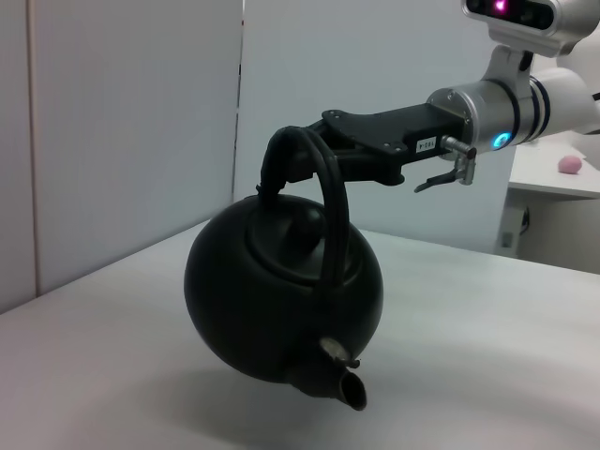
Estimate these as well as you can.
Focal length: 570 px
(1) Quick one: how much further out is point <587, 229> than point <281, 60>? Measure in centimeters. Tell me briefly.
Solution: The range offset of point <587, 229> beyond point <281, 60> is 89.3 cm.
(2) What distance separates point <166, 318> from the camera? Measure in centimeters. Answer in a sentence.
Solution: The distance from the camera to point <166, 318> comes out to 50.7 cm.
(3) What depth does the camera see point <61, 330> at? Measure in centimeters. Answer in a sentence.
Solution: The estimated depth of point <61, 330> from the camera is 47.3 cm.
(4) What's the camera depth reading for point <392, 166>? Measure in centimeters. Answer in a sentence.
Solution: Seen from the camera, point <392, 166> lies at a depth of 35.7 cm.
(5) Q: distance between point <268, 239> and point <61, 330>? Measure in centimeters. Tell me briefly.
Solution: The distance of point <268, 239> from point <61, 330> is about 24.4 cm.
